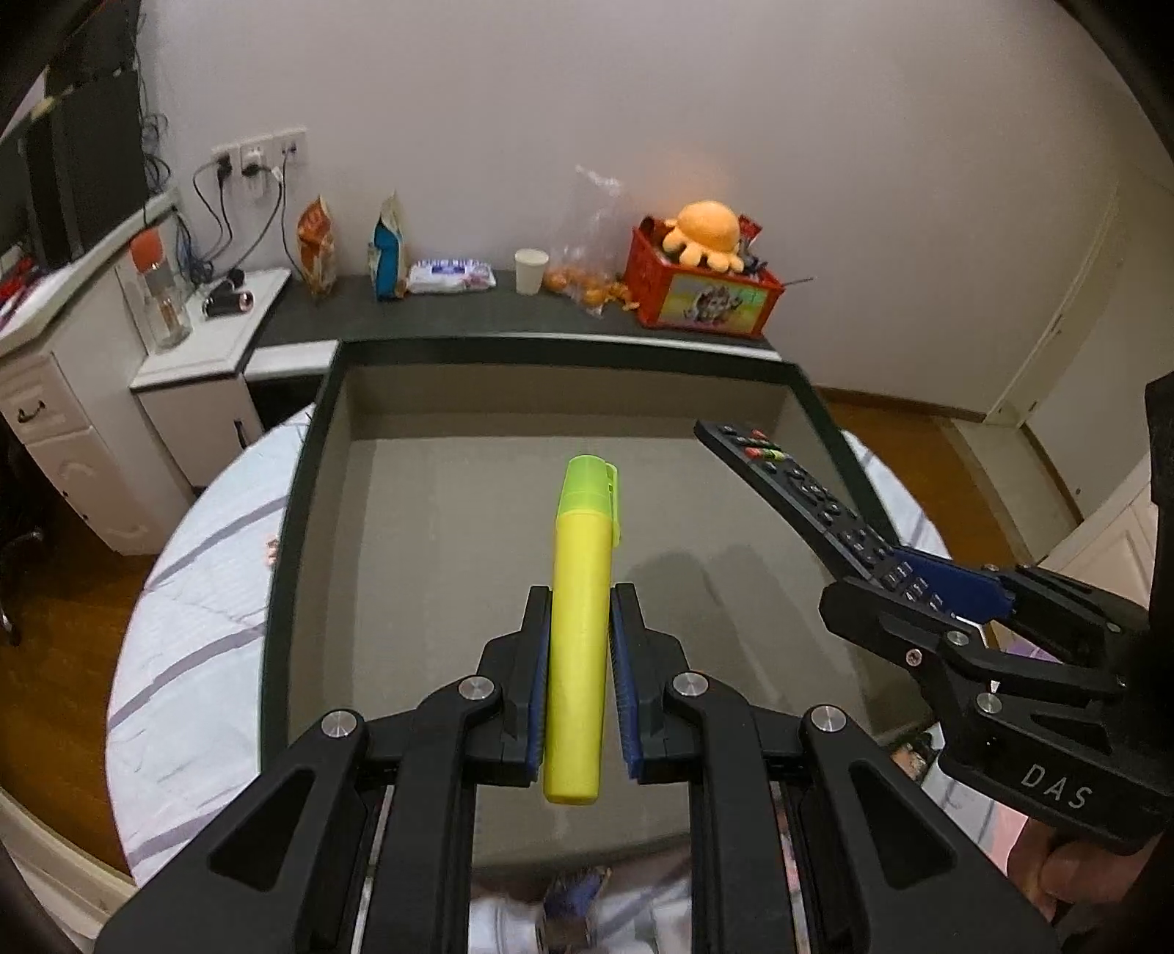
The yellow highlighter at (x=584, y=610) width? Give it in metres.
Approx. 0.014 meters
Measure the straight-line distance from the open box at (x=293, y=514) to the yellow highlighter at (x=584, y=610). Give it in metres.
Approx. 0.120 meters
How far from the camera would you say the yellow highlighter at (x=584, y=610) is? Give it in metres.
Approx. 0.105 meters
